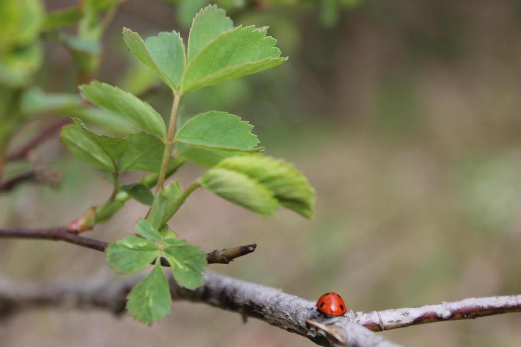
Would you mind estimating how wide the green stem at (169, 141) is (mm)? approx. 1 mm
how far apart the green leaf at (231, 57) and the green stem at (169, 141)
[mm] approx. 22 mm
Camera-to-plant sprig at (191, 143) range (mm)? approx. 127 mm
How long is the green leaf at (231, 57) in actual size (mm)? approx. 20 mm
